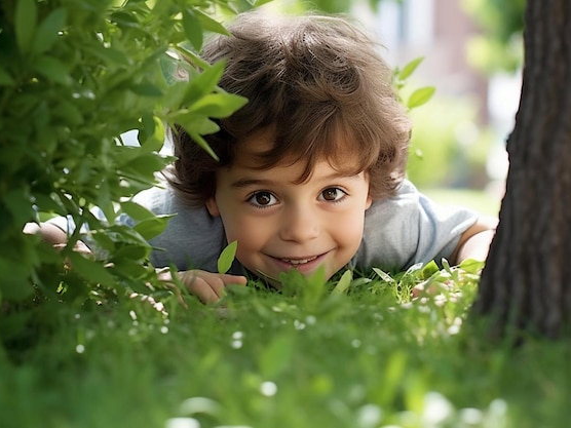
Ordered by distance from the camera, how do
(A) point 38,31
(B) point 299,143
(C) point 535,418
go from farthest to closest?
(B) point 299,143 → (A) point 38,31 → (C) point 535,418

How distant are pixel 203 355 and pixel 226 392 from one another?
33 cm

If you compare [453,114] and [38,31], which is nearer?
[38,31]

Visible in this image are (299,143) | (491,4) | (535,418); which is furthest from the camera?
(491,4)

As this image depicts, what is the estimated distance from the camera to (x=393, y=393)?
1348mm

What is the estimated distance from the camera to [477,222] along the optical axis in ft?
11.6

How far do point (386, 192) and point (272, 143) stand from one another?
2.28ft

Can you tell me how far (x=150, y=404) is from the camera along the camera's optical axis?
1321 mm

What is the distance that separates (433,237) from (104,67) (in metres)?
1.79

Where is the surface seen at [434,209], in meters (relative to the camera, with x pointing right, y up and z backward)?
(0.56, 0.02, -3.58)

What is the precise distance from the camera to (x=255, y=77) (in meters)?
3.02

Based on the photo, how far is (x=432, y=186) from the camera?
60.8ft

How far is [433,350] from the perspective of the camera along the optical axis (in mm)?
1620

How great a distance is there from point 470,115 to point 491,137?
1965mm

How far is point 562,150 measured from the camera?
168cm

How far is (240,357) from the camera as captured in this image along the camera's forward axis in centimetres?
161

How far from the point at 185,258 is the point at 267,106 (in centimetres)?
63

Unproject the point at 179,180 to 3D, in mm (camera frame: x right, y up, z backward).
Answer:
(-363, 116, -3242)

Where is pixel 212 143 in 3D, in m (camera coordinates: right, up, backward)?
(-0.23, 0.22, -2.96)

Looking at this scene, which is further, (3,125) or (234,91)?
(234,91)

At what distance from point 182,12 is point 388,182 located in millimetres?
1611

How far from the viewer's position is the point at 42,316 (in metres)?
1.92
